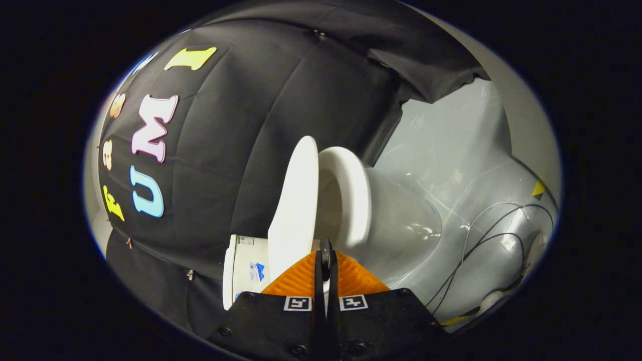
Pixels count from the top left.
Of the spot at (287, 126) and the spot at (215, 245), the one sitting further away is the spot at (215, 245).
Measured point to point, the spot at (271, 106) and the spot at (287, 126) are twelve centimetres apart.
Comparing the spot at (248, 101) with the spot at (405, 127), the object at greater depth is the spot at (405, 127).
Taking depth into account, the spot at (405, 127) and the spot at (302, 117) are fifty-two centimetres apart.
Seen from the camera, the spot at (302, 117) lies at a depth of sixty-three centimetres.
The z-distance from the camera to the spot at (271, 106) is fifty-seven centimetres.
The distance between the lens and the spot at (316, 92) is fifty-nine centimetres.
